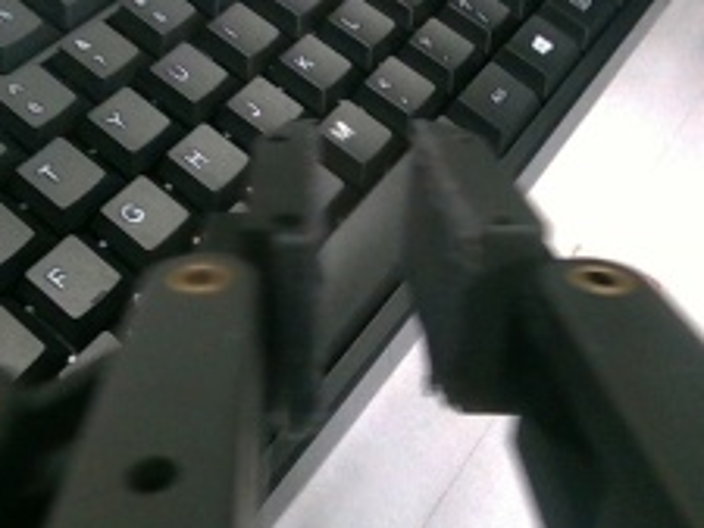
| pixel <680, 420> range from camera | 6.0 cm |
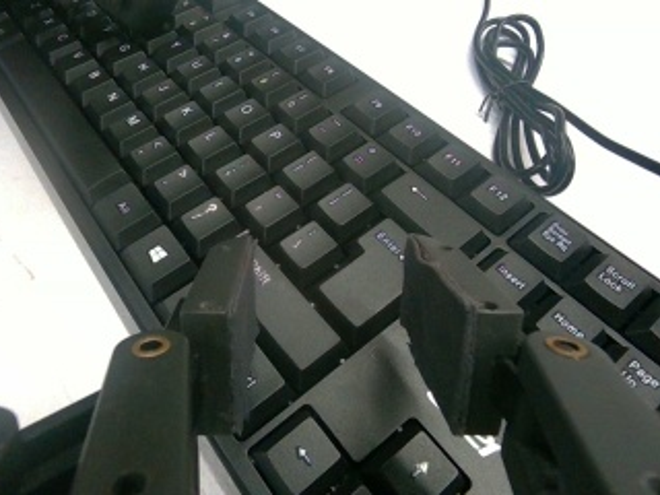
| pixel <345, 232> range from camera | 14.1 cm |
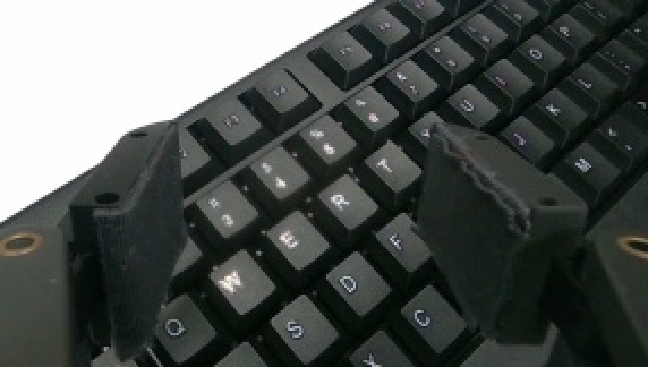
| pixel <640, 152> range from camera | 16.8 cm |
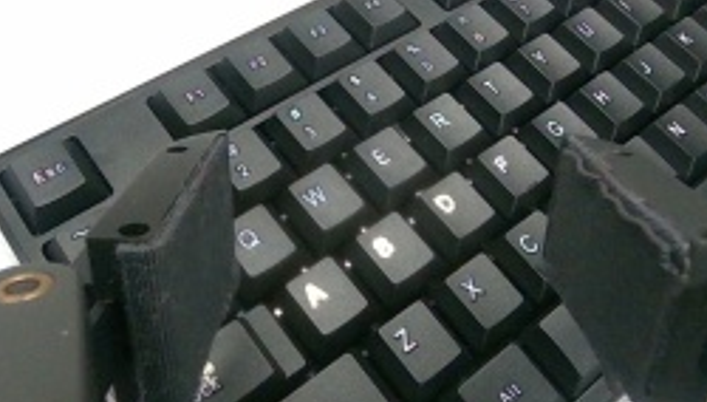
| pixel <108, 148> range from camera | 14.4 cm |
